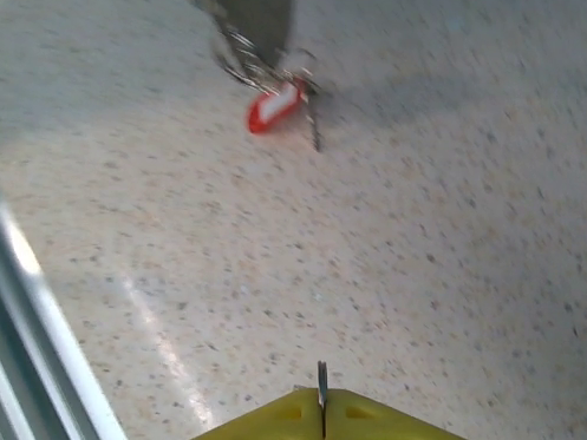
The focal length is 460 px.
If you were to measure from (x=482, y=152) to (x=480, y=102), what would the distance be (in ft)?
0.10

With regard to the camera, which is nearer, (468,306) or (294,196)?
(468,306)

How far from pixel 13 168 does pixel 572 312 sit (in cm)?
33.4

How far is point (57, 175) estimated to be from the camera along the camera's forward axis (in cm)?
29.4

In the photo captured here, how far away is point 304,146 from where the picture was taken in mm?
267

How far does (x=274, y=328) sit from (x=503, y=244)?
128 mm

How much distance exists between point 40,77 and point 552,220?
323 mm

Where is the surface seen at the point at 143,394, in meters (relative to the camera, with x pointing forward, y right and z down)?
(0.250, -0.081, 0.095)

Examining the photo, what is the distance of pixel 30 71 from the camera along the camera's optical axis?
31.7 cm

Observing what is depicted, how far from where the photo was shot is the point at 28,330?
278mm

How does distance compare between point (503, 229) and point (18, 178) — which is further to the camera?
point (18, 178)

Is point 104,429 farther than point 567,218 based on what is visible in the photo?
Yes

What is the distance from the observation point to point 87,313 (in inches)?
10.54

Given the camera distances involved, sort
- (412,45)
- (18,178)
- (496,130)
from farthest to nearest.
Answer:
1. (18,178)
2. (412,45)
3. (496,130)

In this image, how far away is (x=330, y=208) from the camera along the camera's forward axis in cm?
25.5

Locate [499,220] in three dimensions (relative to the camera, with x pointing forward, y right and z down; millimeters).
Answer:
(236, 108, 0)

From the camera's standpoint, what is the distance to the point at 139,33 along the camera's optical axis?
1.008 feet

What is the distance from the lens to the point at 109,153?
290 mm

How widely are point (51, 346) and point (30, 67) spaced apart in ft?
0.60

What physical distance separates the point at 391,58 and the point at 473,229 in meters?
0.11

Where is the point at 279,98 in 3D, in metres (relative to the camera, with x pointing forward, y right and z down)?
(0.267, -0.008, -0.069)

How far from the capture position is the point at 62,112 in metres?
0.30

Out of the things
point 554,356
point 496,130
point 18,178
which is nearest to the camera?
point 554,356
